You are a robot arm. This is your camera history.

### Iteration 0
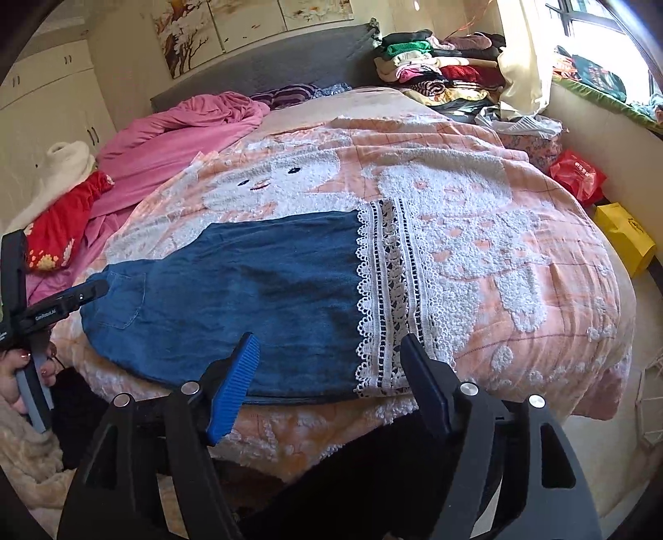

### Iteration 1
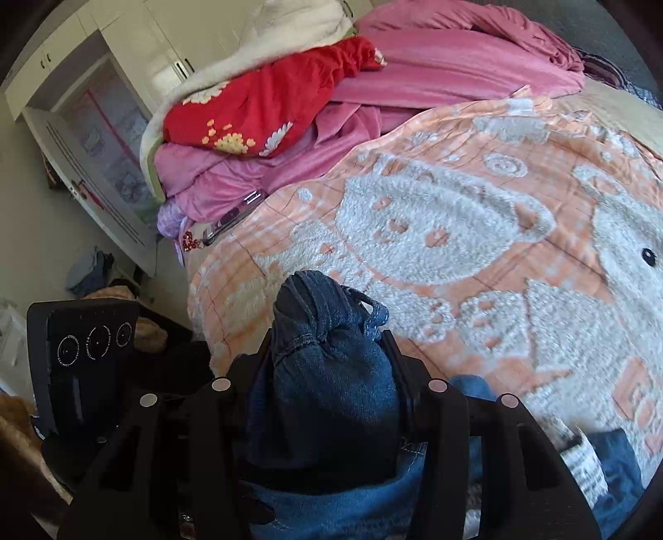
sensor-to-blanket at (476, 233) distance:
0.21 m
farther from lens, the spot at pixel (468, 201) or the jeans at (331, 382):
the spot at pixel (468, 201)
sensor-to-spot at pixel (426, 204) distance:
0.26 m
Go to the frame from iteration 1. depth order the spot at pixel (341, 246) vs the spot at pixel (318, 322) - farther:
the spot at pixel (341, 246)
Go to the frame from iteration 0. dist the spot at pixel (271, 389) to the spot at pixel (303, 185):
0.34 m
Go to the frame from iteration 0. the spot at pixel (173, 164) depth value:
0.73 m
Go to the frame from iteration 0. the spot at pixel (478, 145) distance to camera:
0.39 m
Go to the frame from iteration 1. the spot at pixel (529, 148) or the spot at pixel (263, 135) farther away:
the spot at pixel (263, 135)
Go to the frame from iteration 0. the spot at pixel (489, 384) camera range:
0.16 m
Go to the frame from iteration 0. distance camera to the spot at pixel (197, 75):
1.54 m
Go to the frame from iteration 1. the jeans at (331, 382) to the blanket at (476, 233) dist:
0.21 m
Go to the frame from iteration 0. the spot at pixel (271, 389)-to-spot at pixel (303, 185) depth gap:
0.23 m
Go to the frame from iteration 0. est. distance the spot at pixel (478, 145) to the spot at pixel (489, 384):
0.45 m
